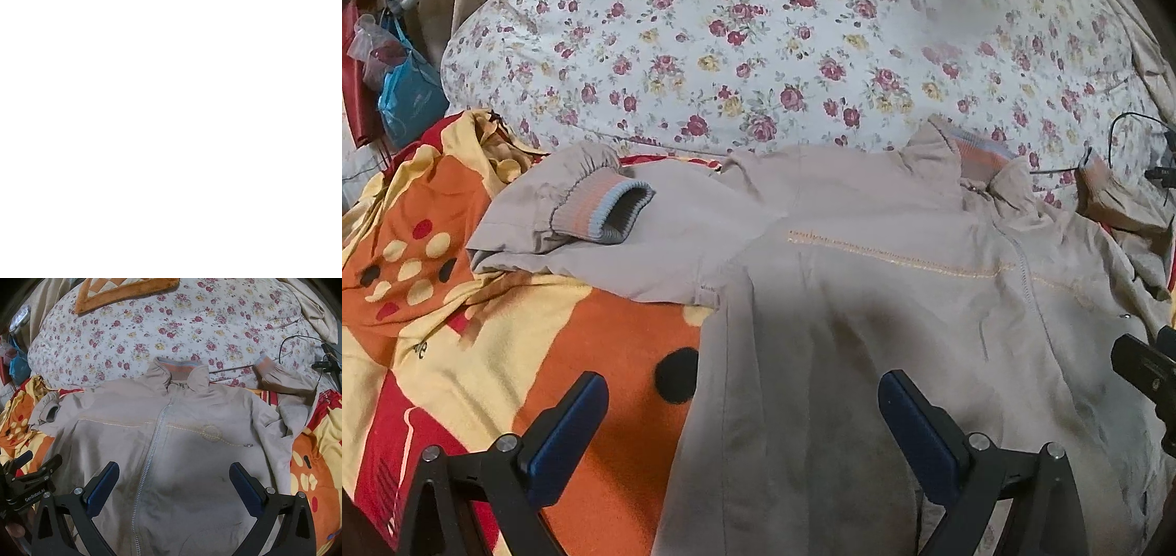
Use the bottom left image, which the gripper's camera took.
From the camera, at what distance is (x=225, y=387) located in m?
0.296

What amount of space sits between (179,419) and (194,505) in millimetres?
142

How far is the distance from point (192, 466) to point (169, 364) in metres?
0.259

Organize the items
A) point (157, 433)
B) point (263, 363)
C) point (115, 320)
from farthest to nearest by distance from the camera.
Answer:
point (115, 320), point (263, 363), point (157, 433)

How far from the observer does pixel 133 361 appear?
1.092 feet

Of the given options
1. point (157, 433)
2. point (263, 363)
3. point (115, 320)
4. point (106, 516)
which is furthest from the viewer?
point (115, 320)

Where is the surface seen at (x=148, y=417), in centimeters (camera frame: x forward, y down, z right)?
(23.9, -1.2, -4.6)

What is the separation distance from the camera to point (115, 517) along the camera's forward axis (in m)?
0.113

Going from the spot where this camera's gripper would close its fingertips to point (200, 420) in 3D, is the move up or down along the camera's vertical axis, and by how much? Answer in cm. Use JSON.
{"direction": "up", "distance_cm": 4.3}

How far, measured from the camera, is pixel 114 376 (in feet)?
1.167

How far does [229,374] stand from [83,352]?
497mm

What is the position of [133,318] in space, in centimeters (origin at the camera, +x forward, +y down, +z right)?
(29.8, -33.1, -12.6)

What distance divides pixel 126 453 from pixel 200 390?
0.202 metres

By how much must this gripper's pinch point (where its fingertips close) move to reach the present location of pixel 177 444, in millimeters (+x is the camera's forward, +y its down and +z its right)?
(65, -6, 5)

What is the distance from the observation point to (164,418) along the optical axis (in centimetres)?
22.6

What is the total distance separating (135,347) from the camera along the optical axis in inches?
12.57

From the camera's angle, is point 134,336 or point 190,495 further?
point 134,336

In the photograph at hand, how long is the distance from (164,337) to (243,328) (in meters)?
0.250

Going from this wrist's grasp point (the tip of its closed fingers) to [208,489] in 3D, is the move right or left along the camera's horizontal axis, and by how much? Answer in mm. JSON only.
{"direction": "right", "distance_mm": 41}

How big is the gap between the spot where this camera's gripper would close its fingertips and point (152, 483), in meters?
0.050

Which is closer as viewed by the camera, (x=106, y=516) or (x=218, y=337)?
(x=106, y=516)

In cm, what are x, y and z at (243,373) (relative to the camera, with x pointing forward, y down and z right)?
(31.5, -14.6, 20.0)

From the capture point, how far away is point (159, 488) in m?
0.146

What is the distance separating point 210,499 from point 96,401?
0.318m

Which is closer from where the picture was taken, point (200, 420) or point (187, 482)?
point (187, 482)

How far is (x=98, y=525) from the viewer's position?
101 mm

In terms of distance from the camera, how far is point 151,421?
225 millimetres
